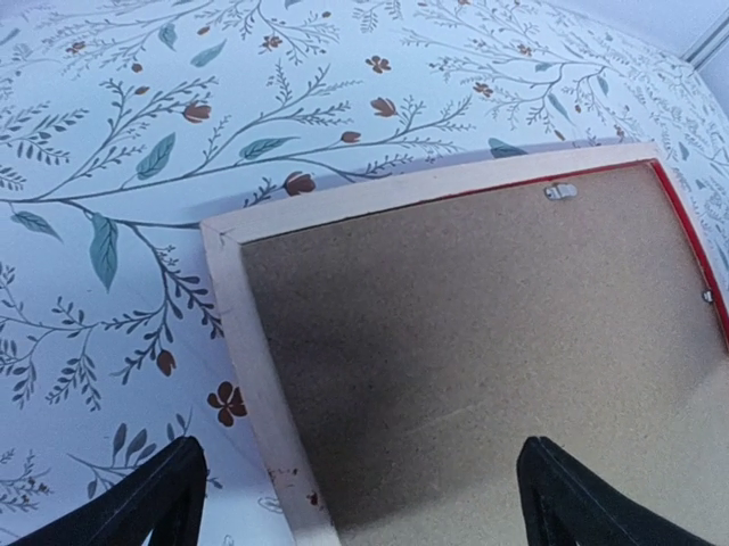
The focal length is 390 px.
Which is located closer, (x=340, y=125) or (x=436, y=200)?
(x=436, y=200)

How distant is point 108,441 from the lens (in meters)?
0.12

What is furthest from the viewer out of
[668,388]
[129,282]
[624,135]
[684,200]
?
[624,135]

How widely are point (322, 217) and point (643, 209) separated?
0.723ft

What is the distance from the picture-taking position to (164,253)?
0.519 feet

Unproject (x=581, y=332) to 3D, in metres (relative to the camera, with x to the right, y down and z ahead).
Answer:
(0.108, 0.032, 0.168)

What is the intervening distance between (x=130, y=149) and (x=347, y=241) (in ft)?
0.41

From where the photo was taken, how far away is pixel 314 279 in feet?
0.48

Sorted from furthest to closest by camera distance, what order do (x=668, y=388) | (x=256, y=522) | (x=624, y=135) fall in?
(x=624, y=135) → (x=668, y=388) → (x=256, y=522)

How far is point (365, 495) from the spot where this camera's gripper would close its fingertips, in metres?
0.04

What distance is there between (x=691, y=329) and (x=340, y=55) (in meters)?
0.30

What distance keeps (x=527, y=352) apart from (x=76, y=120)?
0.27 meters

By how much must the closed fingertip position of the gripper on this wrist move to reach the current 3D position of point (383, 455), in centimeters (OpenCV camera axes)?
(0.8, 1.7, 3.6)

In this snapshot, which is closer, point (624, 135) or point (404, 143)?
point (404, 143)

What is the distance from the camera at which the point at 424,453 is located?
0.13 m

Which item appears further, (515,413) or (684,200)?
(684,200)

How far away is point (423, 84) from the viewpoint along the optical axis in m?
0.23

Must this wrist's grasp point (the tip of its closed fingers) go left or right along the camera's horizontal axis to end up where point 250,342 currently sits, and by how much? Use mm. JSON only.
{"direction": "left", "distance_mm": 40}

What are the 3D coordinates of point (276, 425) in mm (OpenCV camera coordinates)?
(-30, 55, 126)

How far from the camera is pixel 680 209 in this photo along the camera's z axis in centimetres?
22.8

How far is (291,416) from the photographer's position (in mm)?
128

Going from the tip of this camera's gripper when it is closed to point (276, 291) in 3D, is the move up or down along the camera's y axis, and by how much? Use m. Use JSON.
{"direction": "up", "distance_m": 0.043}

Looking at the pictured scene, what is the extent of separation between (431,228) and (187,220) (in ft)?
0.36

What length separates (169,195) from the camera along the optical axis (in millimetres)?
168

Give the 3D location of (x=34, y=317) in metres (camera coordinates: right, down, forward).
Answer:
(-0.149, 0.023, 0.134)

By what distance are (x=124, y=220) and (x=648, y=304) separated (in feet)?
0.95

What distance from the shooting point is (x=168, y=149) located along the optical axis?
17.6cm
